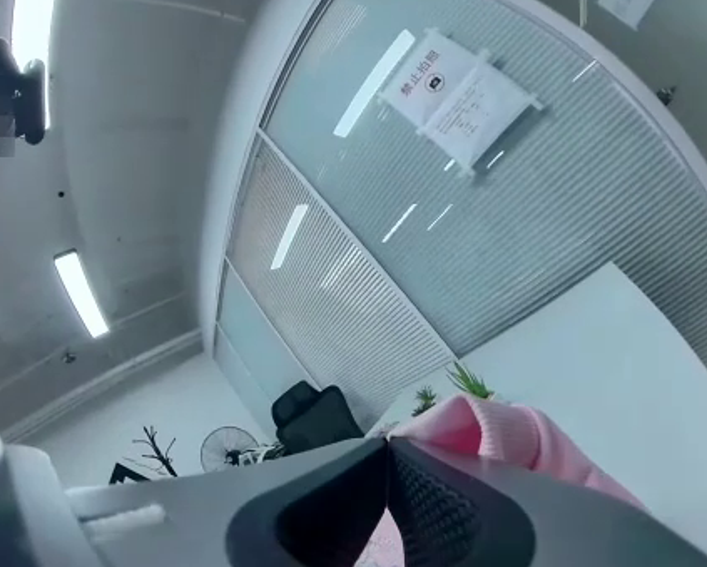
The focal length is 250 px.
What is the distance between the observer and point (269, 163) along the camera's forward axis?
142.6 cm

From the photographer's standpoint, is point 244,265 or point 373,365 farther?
point 244,265

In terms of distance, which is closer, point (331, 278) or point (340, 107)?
point (340, 107)

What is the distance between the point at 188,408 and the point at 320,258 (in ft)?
10.396

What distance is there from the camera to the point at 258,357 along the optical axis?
2.331m

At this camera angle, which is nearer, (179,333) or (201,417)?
(201,417)

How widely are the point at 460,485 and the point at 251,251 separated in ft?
6.368

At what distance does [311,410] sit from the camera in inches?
57.76

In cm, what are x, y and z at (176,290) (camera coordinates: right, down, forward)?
(-228.0, 3.4, 301.1)

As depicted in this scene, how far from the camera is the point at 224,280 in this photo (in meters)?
2.295

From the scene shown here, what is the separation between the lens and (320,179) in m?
1.210

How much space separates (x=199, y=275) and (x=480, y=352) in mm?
2886

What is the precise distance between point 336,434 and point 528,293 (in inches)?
51.85

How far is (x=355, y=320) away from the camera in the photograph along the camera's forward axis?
4.323 ft

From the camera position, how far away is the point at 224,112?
1.612 m

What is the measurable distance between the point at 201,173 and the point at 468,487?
2.591 meters

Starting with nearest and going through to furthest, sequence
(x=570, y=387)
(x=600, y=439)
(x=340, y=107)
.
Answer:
(x=600, y=439)
(x=570, y=387)
(x=340, y=107)

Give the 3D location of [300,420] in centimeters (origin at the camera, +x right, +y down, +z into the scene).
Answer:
(-35.8, 84.8, 145.4)

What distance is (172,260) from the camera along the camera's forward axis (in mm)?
2852

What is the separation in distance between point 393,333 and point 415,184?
0.664m

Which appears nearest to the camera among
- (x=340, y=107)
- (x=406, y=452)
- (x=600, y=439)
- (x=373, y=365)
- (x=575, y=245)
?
(x=406, y=452)

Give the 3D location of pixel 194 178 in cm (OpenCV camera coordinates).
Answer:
(-143.7, -96.5, 210.9)

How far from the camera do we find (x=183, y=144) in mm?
1972
